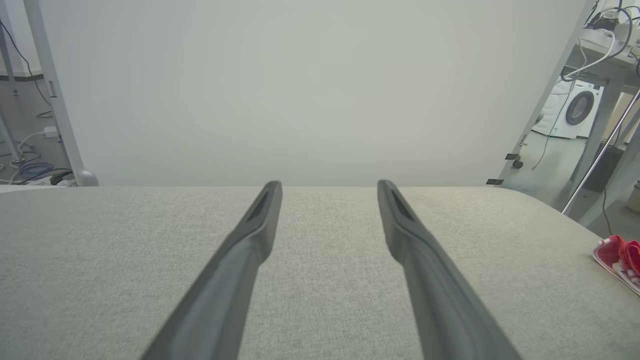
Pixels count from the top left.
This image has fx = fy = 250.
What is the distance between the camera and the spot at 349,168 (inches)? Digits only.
27.4

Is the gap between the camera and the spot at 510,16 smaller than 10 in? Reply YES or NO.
NO.

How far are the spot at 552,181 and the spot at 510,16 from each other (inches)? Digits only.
74.0

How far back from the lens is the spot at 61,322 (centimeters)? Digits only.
18.3

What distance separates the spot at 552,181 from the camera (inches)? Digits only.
71.0

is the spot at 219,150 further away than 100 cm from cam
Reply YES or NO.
NO.

